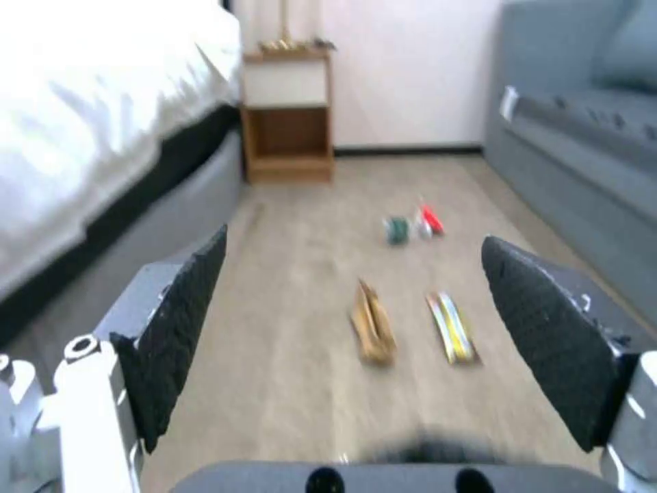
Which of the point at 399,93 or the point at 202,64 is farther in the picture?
the point at 399,93

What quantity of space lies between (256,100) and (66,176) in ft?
3.389

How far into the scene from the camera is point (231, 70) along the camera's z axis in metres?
1.185

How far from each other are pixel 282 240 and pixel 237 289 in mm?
260

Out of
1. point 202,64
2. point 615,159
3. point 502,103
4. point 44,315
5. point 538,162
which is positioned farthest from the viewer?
point 502,103

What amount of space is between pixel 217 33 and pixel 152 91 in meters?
0.444

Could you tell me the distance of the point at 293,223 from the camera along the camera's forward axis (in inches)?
50.47

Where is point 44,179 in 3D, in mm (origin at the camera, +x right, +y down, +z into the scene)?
(-427, -76, 495)

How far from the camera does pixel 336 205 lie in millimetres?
1406

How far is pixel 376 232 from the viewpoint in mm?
1217

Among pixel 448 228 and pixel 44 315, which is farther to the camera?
pixel 448 228

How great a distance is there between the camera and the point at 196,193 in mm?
1059

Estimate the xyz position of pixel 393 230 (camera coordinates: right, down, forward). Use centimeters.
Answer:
(21.8, -4.1, 111.9)

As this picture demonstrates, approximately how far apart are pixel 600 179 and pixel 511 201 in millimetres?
453

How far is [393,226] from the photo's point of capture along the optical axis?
1.120 m

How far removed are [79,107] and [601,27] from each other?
75.89 inches

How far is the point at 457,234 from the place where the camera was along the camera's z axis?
46.48 inches

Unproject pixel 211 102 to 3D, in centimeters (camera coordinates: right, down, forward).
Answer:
(-41.9, -38.9, 119.3)

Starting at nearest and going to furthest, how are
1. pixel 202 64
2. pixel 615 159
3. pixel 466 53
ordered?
pixel 615 159 < pixel 202 64 < pixel 466 53

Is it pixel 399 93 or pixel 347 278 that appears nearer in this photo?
pixel 347 278

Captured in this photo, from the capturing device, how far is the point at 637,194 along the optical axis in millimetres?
797

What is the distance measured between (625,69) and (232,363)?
168.1 cm

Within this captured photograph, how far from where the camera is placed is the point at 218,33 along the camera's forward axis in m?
1.128
